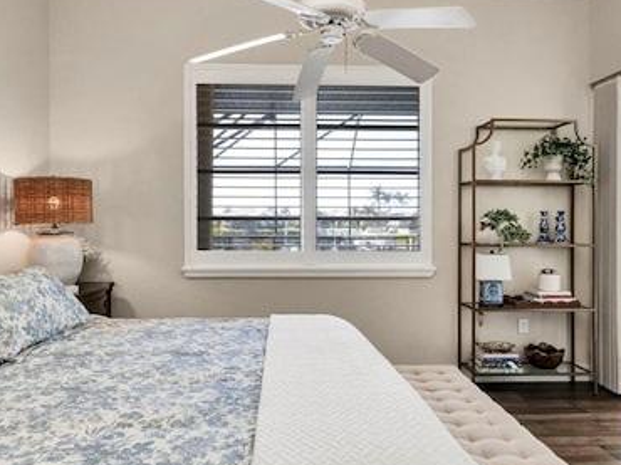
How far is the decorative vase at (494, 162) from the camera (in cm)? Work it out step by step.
Edge pixels: (494, 140), (494, 179)
Real size ≈ 26.9 cm
Apparent size = 179 - 140 = 39 px
Focal length ≈ 550 px
Depth = focal length · real size / apparent size = 550 · 26.9 / 39 = 379.4 cm
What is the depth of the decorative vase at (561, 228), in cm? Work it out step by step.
Edge pixels: (560, 210), (561, 243)
Real size ≈ 24.0 cm
Apparent size = √((561 - 560)² + (243 - 210)²) = 33 px
Depth = focal length · real size / apparent size = 550 · 24.0 / 33 = 400.0 cm
